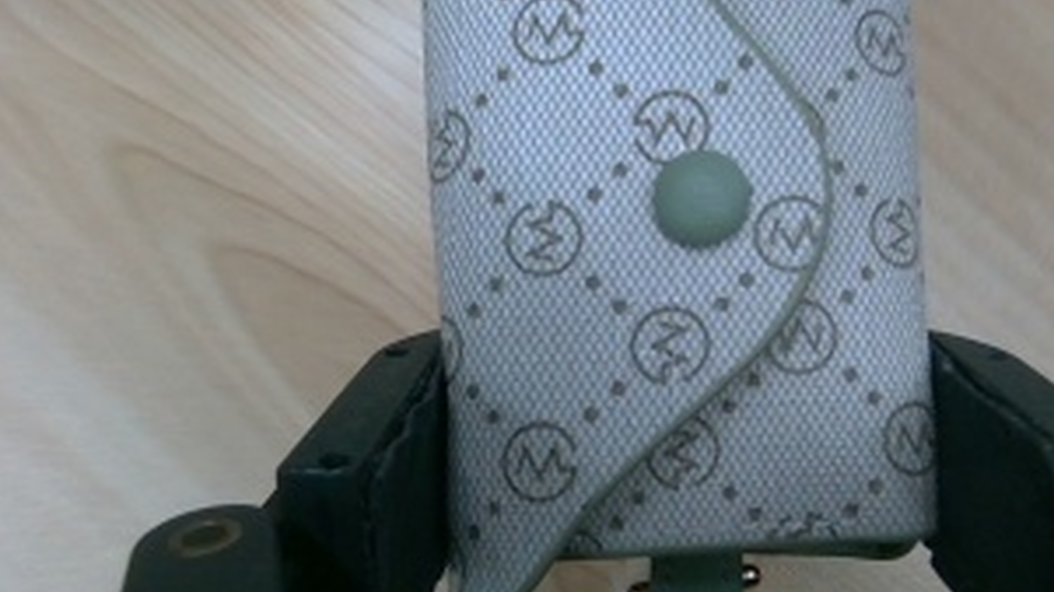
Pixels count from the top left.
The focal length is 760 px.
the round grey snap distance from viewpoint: 3.2 inches.
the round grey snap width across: 0.4 inches.
